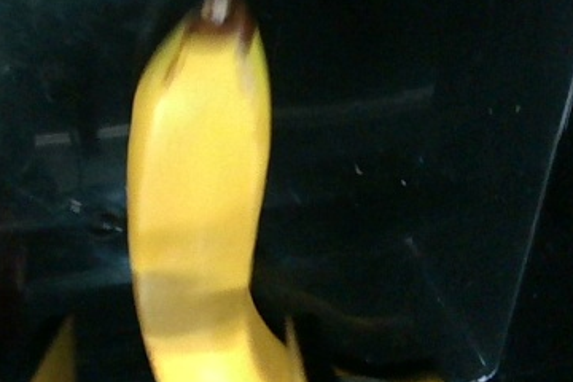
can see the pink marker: no
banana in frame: yes
